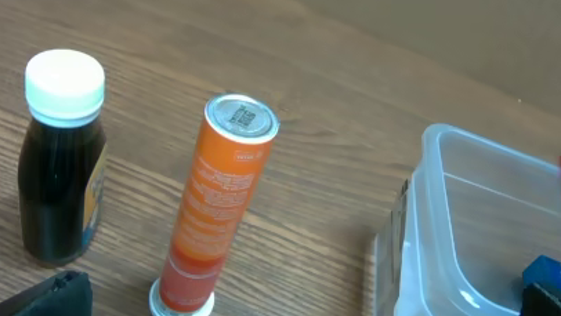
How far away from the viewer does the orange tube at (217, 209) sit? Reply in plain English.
The distance from the camera to the orange tube at (217, 209) is 17.8 cm.

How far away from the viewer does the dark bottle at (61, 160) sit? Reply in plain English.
The distance from the camera to the dark bottle at (61, 160) is 19.6 cm.

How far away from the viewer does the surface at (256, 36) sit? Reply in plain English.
The distance from the camera to the surface at (256, 36) is 49.7 cm.

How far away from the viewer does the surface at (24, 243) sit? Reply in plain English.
The distance from the camera to the surface at (24, 243) is 24.0 cm.

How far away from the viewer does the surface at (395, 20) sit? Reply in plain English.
The distance from the camera to the surface at (395, 20) is 58.2 cm.

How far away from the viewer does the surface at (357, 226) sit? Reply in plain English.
The distance from the camera to the surface at (357, 226) is 33.5 cm.

